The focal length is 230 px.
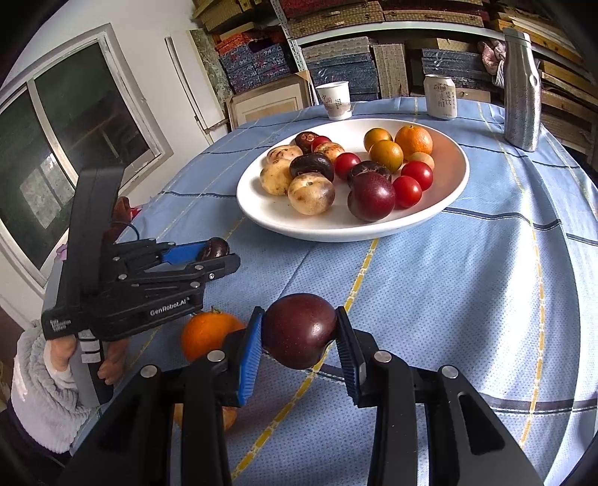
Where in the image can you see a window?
[56, 150]

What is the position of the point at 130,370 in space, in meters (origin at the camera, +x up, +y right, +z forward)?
(-0.114, -0.168, 0.160)

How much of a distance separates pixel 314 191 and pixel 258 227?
83 millimetres

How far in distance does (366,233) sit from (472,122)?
1.348ft

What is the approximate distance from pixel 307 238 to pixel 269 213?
75 millimetres

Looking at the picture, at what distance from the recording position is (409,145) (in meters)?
0.211

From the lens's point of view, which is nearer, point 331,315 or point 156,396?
point 156,396

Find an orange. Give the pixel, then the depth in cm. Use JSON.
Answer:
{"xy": [207, 333], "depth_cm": 12.4}

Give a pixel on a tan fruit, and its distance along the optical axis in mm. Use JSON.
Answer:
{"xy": [228, 415], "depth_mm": 104}

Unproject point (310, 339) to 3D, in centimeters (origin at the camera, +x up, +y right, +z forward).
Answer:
(-4.0, 0.5, 10.3)

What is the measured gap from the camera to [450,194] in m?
0.141

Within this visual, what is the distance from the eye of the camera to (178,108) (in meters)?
1.108

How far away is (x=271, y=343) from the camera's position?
10.8cm

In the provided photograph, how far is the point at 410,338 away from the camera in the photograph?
4.88 inches

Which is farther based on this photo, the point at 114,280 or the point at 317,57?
the point at 317,57

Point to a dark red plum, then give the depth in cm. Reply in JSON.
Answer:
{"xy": [299, 329], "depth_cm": 10.4}

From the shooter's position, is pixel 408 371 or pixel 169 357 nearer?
pixel 408 371

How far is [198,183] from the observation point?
1.353 feet

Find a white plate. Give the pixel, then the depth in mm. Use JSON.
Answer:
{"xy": [454, 187], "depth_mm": 150}

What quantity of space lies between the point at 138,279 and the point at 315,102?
4.646 feet

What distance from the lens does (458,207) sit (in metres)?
0.178

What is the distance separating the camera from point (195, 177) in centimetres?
44.3
